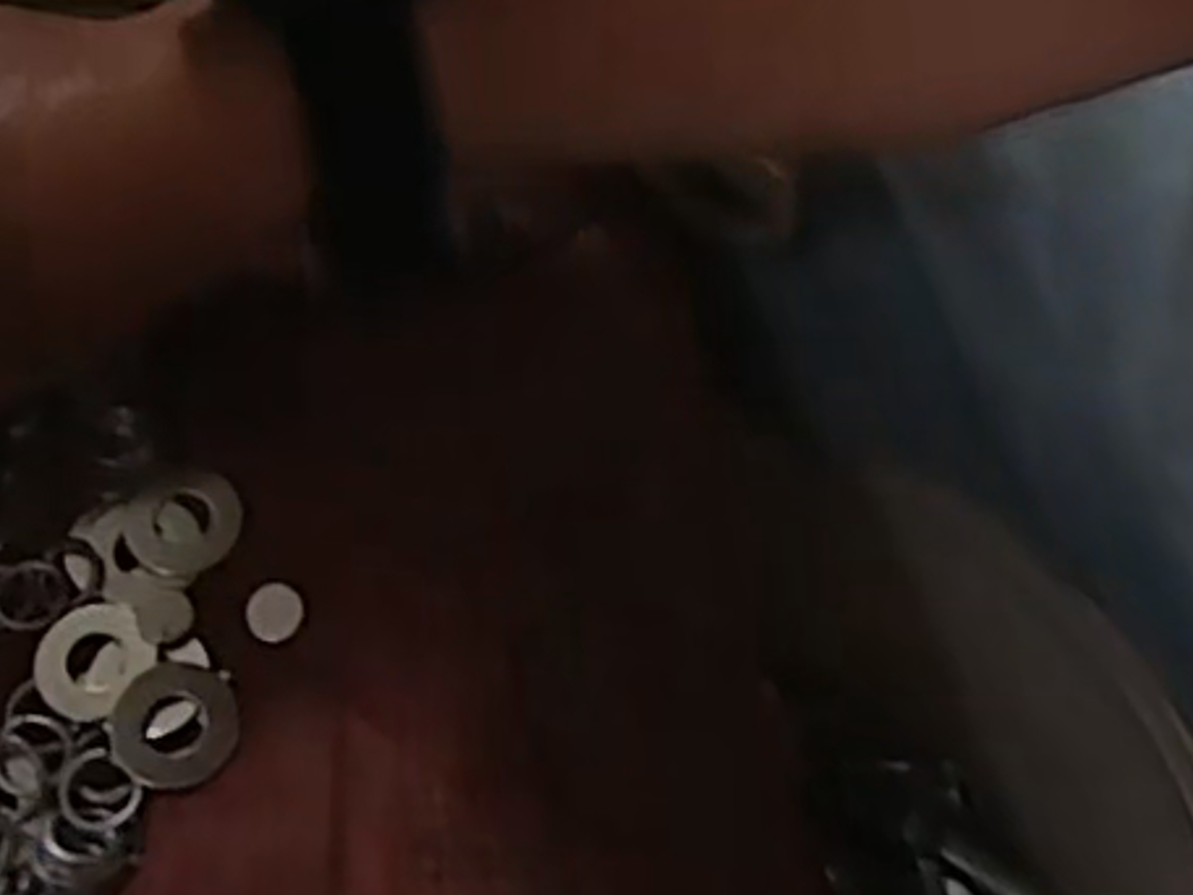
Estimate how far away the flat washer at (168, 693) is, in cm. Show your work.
Opposite edges: (106, 726), (239, 726)
True size ≈ 2.2 cm
Size in the image = 239 − 106 = 133 px
Focal length ≈ 1550 px
Depth = focal length × true size / size in the image = 1550 × 2.2 / 133 = 25.6 cm
